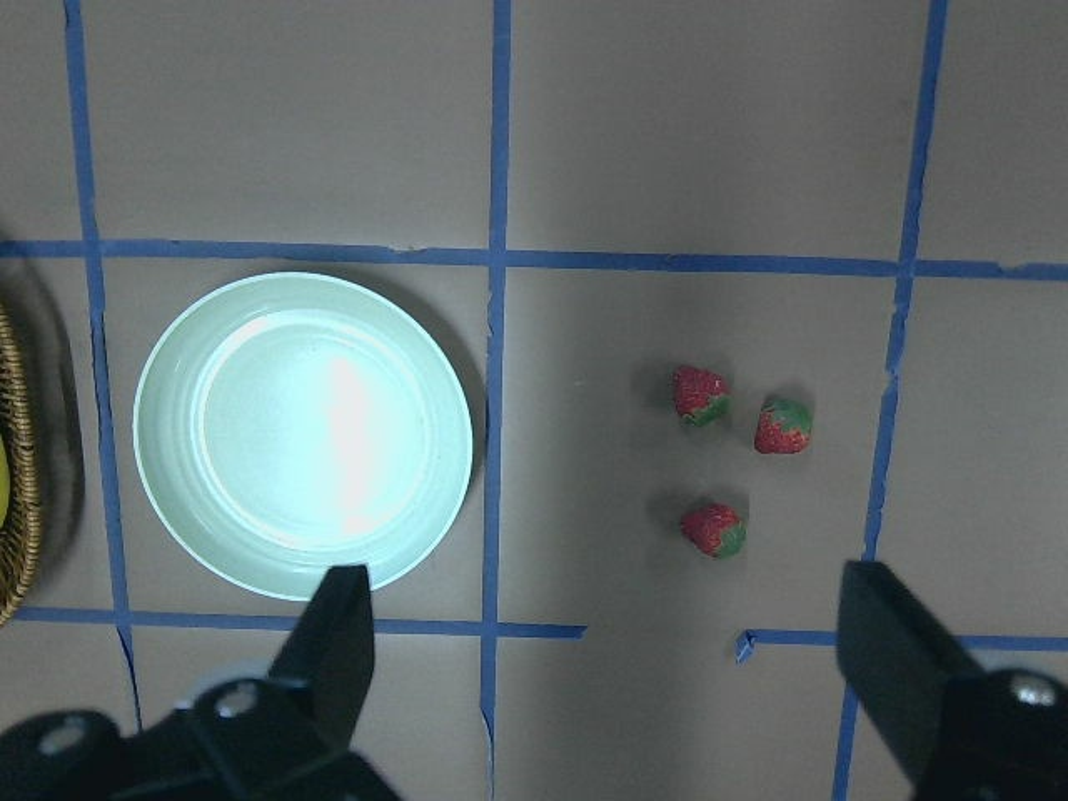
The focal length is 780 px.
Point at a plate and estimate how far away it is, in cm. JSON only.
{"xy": [302, 418], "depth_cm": 47.1}
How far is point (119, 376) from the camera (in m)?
0.47
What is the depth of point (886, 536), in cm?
48.7
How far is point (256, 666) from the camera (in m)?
0.51
